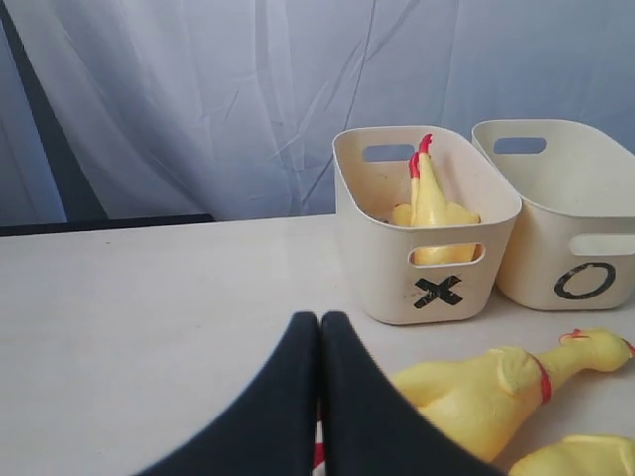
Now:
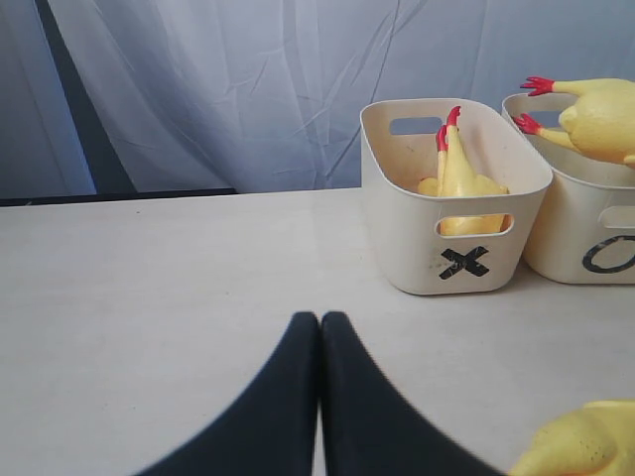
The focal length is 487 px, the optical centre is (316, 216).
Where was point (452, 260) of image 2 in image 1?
[426, 289]
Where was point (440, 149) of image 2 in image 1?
[412, 176]
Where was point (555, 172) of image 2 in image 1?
[524, 200]
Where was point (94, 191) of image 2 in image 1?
[65, 219]
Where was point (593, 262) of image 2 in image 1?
[565, 289]
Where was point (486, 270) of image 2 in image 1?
[460, 298]
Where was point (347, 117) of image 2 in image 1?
[322, 143]
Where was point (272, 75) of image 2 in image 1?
[245, 103]
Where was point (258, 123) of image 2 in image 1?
[232, 149]
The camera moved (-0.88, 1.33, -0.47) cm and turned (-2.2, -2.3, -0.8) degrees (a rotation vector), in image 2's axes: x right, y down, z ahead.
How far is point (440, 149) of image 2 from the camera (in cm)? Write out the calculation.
In image 1: (412, 176)
Lens distortion: small
Without the rotation = (412, 176) rotated by (2.2, 2.3, 0.8) degrees = (434, 158)
Disparity in y = 158 − 149 = 9 px, too small to triangulate
Depth ≈ 64.6 cm
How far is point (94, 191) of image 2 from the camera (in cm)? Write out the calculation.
In image 1: (65, 219)
Lens distortion: small
Without the rotation = (65, 219) rotated by (2.2, 2.3, 0.8) degrees = (89, 197)
Disparity in y = 197 − 191 = 6 px, too small to triangulate
Depth ≈ 110.7 cm
